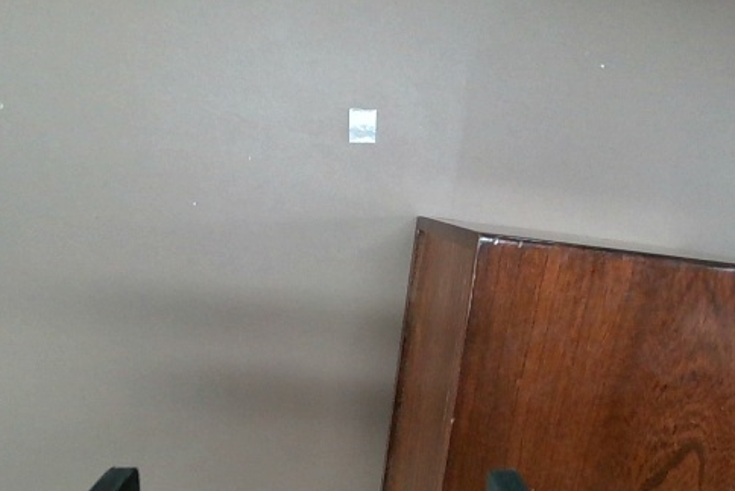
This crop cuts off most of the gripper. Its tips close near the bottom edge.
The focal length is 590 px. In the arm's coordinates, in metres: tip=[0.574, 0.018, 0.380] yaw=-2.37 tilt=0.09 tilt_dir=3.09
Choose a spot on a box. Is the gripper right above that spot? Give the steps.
Box: pixel (618, 429)
Where the gripper would land: (314, 271)
Offset right in the image: about 0.185 m
Offset up in the image: about -0.071 m
Image right, in the arm's axes = (cos(yaw), sin(yaw)) = (cos(-2.37), sin(-2.37)) = (-0.717, -0.697)
Image up, in the arm's axes = (-sin(yaw), cos(yaw)) = (0.697, -0.717)
Move = offset right * image right + offset up * image up = 0.185 * (-0.717, -0.697) + (-0.071) * (0.697, -0.717) = (-0.182, -0.078) m
New position = tip + move = (0.574, 0.018) + (-0.182, -0.078) = (0.392, -0.060) m
Distance to move = sqrt((-0.182)^2 + (-0.078)^2) = 0.198 m
Lined up (within 0.02 m)? 0.198 >= 0.02, so no
